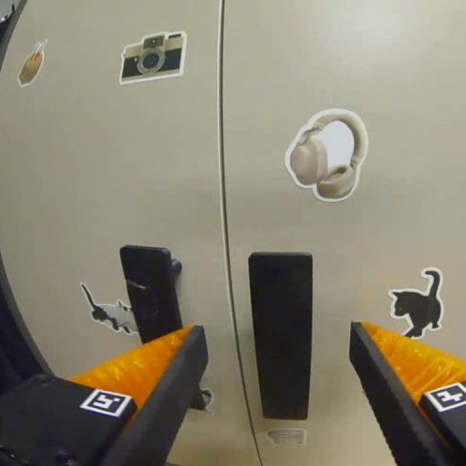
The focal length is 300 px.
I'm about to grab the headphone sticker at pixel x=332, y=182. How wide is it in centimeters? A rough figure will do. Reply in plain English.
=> My estimate is 4 centimetres.
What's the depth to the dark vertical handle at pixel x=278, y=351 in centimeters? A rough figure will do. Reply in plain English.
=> Close to 14 centimetres.
